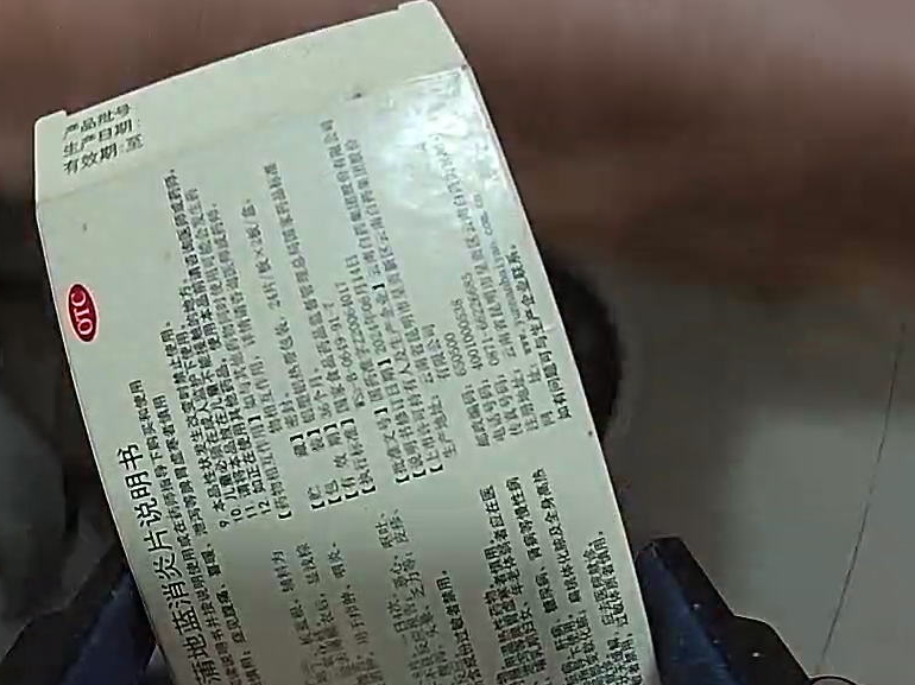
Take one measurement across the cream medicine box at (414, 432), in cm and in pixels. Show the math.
Actual size ≈ 7.1 cm
Endpoints: (116, 526), (583, 380)
Size in pixels = √((583 − 116)² + (526 − 380)²) = 489 px
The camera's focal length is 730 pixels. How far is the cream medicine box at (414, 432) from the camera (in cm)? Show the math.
Depth = focal length × actual size / size in pixels = 730 × 7.1 / 489 = 10.6 cm
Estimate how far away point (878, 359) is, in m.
0.725
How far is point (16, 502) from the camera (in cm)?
55.3
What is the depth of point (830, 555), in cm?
73.4
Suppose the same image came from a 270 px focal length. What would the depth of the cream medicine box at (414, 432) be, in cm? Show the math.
Depth = focal length × actual size / size in pixels = 270 × 7.1 / 489 = 3.9 cm
